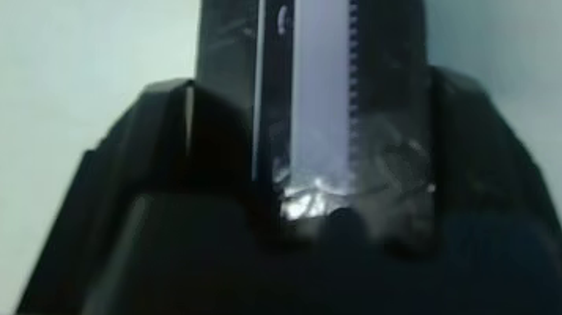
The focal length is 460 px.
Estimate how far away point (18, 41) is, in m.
0.261
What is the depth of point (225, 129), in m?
0.098
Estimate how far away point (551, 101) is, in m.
0.184
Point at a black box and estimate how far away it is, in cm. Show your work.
Pixel: (310, 43)
Endpoints: (201, 31), (422, 19)
Apparent span = sqrt((422 - 201)^2 + (31 - 19)^2) = 221 px
Actual span: about 4.9 cm
Depth = focal length * actual span / apparent span = 460 * 4.9 / 221 = 10.2 cm
